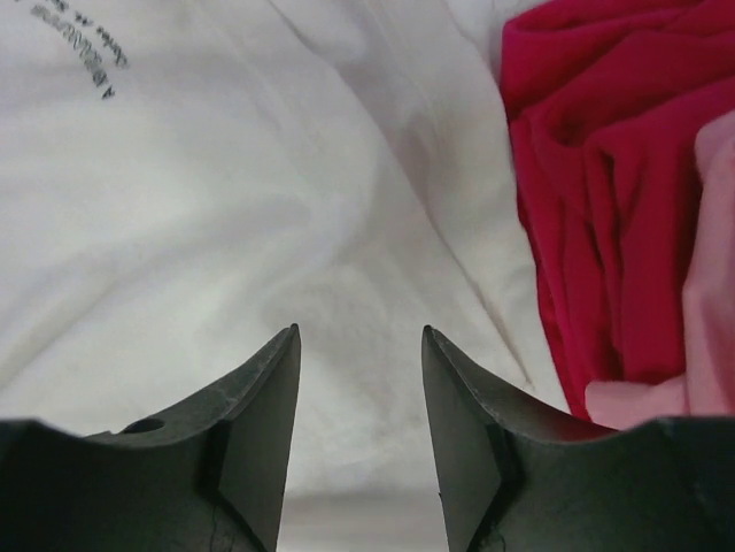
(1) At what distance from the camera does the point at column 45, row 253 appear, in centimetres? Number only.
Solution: 22.7
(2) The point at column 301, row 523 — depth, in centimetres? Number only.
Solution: 24.2
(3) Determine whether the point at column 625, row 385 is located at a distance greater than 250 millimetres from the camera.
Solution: No.
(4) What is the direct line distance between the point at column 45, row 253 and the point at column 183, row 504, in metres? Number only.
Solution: 0.224
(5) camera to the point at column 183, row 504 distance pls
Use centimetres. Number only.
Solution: 5.7
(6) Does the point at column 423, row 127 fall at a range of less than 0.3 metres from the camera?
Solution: Yes.
